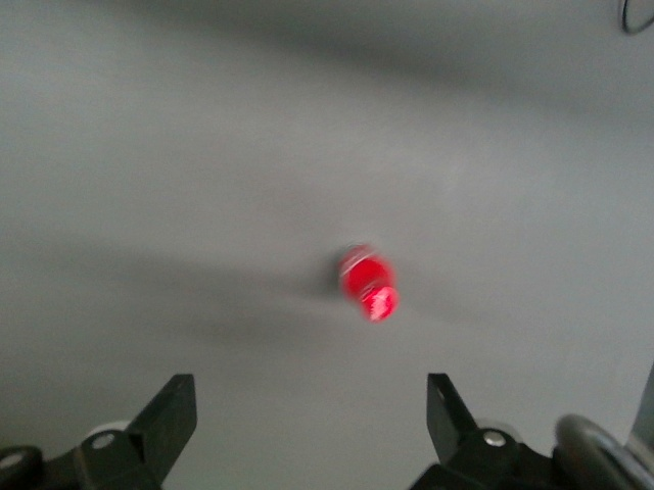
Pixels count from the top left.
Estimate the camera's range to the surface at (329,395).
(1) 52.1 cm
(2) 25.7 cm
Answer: 1
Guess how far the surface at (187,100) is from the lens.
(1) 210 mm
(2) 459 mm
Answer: 2
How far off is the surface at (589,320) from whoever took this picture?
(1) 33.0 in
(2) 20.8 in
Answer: 2
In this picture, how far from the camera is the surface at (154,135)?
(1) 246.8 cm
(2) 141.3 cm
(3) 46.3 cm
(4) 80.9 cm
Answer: 3
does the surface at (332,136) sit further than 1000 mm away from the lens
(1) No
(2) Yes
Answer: 1
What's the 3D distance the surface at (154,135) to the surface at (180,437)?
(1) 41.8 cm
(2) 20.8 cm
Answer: 1
